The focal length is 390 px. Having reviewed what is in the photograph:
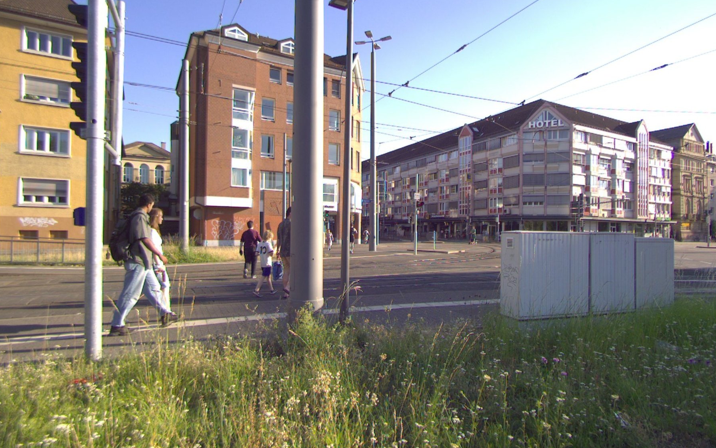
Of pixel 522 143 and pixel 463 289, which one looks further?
pixel 522 143

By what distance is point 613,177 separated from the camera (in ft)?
204

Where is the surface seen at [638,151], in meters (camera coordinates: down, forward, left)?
(-11.67, 65.59, -46.72)

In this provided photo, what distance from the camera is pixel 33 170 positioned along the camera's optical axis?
1040 inches

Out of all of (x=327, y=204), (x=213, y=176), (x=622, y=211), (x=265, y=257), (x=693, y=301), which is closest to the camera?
(x=693, y=301)

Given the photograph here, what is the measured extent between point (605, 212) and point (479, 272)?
60.3 metres

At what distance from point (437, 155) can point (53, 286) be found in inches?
2864

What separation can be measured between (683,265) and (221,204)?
30905 millimetres

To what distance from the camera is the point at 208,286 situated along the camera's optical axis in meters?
9.10

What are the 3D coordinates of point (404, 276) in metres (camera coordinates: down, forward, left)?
(1.47, 11.61, -1.37)

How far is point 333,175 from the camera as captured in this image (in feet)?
130

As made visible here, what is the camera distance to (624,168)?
64.6 meters

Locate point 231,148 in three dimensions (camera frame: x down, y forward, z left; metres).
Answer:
(-6.25, 33.89, 10.96)

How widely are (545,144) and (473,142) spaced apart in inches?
500

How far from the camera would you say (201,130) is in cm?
3309

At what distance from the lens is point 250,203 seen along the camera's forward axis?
114 feet

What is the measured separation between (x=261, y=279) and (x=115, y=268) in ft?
11.4

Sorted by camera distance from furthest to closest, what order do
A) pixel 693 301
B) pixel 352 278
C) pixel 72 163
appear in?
pixel 72 163
pixel 352 278
pixel 693 301

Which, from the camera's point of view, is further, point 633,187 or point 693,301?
point 633,187

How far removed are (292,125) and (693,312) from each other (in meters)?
5.64

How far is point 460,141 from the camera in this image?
70.0 metres

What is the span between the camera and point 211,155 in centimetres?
3257

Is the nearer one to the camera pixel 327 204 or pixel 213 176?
pixel 213 176
